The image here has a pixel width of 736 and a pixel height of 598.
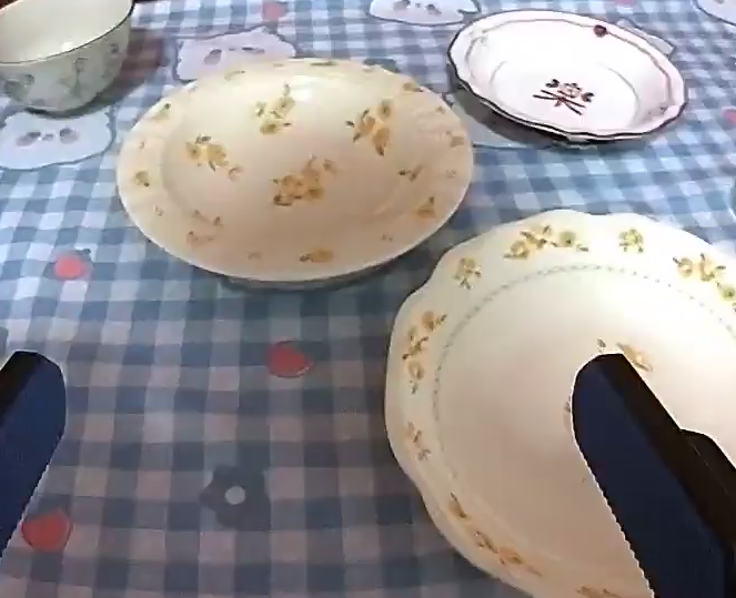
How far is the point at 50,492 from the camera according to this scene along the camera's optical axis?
27.7cm

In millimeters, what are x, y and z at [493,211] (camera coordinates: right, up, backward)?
(76, 51, -405)

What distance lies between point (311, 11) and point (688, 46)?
0.35 m

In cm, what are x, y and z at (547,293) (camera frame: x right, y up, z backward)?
(9.2, 0.1, -34.3)

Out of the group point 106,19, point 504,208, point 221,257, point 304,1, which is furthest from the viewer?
point 304,1

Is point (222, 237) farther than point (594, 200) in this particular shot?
No

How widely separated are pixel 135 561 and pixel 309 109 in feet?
1.00

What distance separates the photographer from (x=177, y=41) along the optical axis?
0.53 meters

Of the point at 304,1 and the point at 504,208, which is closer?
the point at 504,208

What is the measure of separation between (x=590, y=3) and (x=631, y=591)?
1.750 ft

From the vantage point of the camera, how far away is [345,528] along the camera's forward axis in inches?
10.90

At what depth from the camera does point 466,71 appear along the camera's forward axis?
44.9 centimetres

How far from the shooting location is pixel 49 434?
106 mm

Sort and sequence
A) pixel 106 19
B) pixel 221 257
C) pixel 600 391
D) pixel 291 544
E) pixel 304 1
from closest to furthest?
pixel 600 391 → pixel 291 544 → pixel 221 257 → pixel 106 19 → pixel 304 1

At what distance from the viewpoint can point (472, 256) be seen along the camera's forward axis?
13.12 inches

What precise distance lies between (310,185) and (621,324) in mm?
198

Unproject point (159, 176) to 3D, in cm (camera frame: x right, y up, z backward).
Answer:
(-11.8, 6.7, -36.9)

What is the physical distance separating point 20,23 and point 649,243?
470 millimetres

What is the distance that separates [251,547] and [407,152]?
246 mm

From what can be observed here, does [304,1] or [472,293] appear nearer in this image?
[472,293]

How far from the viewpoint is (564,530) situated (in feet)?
0.88

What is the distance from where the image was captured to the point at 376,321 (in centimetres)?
34.9

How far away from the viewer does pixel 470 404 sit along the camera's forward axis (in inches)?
12.01
